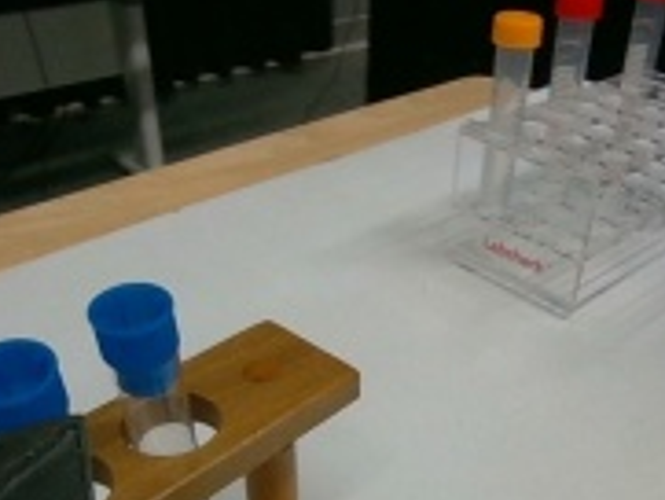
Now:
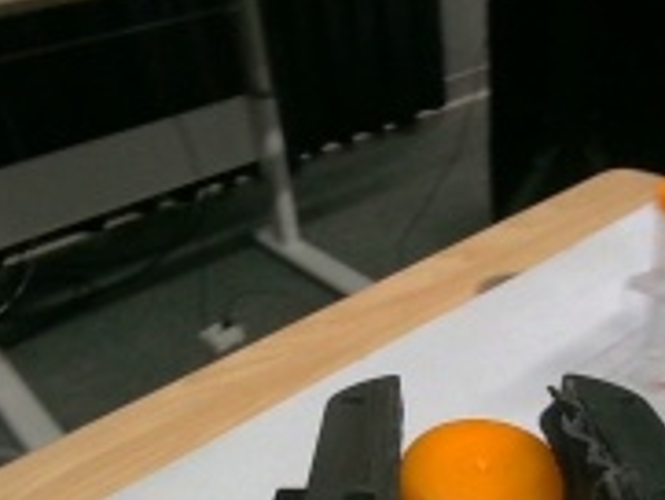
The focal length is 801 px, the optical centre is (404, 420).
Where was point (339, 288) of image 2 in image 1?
hidden
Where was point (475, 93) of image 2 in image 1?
[362, 42]
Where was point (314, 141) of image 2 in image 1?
[189, 70]
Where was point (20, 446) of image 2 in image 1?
out of view
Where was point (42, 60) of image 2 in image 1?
out of view
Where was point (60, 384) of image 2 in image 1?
out of view
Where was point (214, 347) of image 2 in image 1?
hidden
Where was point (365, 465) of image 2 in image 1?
on the gripper
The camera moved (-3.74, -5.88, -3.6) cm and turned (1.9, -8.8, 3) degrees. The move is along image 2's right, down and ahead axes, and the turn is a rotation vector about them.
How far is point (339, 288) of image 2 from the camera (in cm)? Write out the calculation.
Match in image 1: hidden, so can't triangulate
Depth ~ 181.7 cm
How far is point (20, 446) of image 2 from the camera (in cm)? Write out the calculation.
Match in image 1: out of view, so can't triangulate
Depth ~ 146.9 cm
